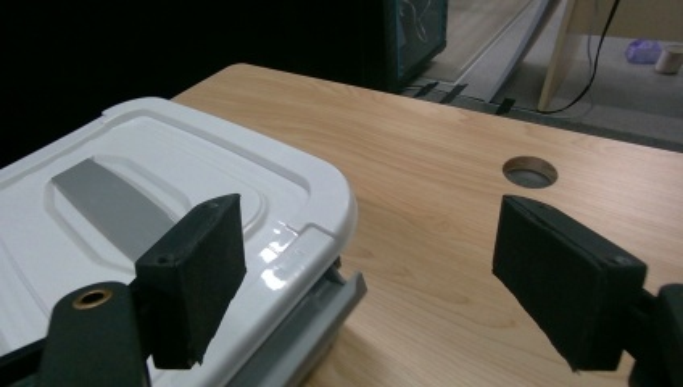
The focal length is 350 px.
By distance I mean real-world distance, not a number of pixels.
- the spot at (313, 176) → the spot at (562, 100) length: 165.3 centimetres
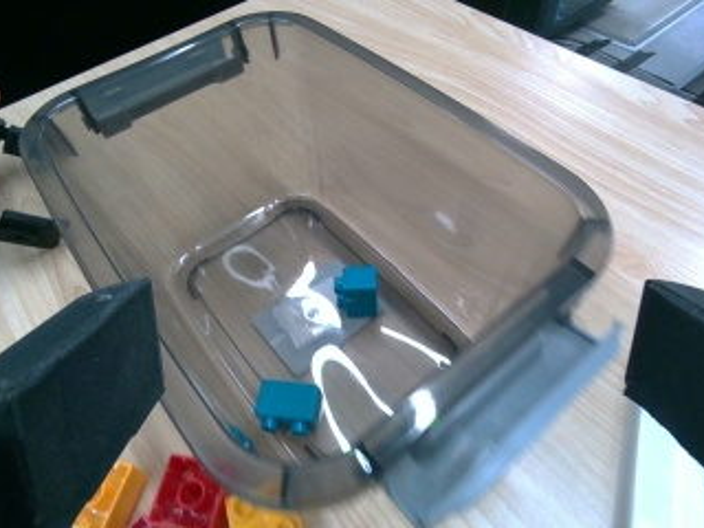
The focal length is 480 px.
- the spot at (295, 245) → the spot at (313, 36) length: 13.5 centimetres
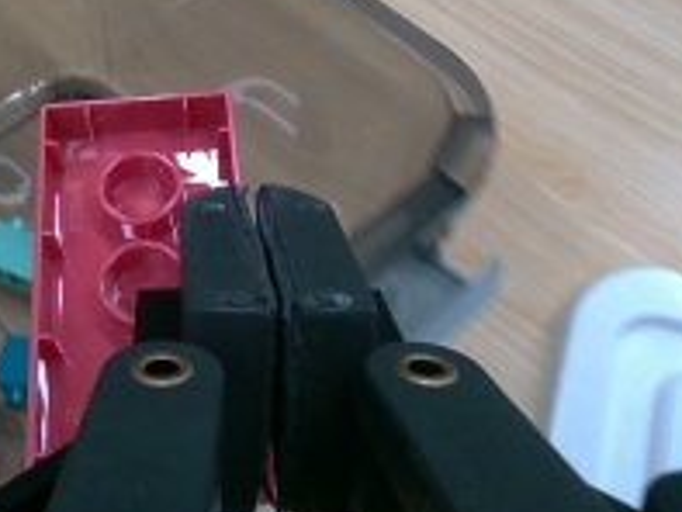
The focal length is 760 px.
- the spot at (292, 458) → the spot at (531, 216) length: 28.1 centimetres
